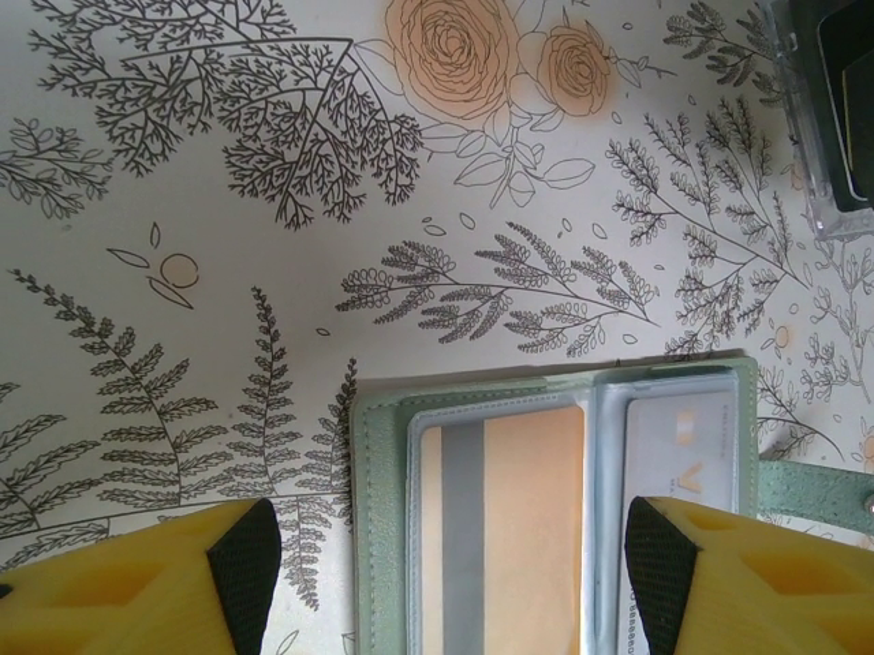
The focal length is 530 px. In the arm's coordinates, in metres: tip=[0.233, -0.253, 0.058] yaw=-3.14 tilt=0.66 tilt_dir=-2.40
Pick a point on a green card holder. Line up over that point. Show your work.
Green card holder: pixel (384, 519)
Where the gripper would land: (368, 466)
Offset right in the image ≈ 0.004 m
Offset up in the image ≈ -0.014 m
Image right, in the arm's axes = (cos(yaw), sin(yaw)) = (cos(-3.14), sin(-3.14)) = (-1.000, -0.002)
Image up, in the arm's axes = (-sin(yaw), cos(yaw)) = (0.002, -1.000)
Move = offset right × image right + offset up × image up = 0.004 × (-1.000, -0.002) + (-0.014) × (0.002, -1.000) = (-0.004, 0.014) m
Target = tip + move = (0.233, -0.253) + (-0.004, 0.014) = (0.229, -0.239) m
Length of the move = √((-0.004)² + 0.014²) = 0.015 m
Lined up before the move (within 0.02 m)? 0.015 < 0.02, so yes
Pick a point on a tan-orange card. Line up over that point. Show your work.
Tan-orange card: pixel (533, 519)
Where the gripper would land: (368, 466)
Offset right in the image ≈ 0.047 m
Offset up in the image ≈ -0.021 m
Image right, in the arm's axes = (cos(yaw), sin(yaw)) = (cos(-3.14), sin(-3.14)) = (-1.000, -0.002)
Image up, in the arm's axes = (-sin(yaw), cos(yaw)) = (0.002, -1.000)
Move = offset right × image right + offset up × image up = 0.047 × (-1.000, -0.002) + (-0.021) × (0.002, -1.000) = (-0.047, 0.021) m
Target = tip + move = (0.233, -0.253) + (-0.047, 0.021) = (0.186, -0.232) m
Length of the move = √((-0.047)² + 0.021²) = 0.051 m
Lined up before the move (within 0.02 m)? 0.051 ≥ 0.02, so no
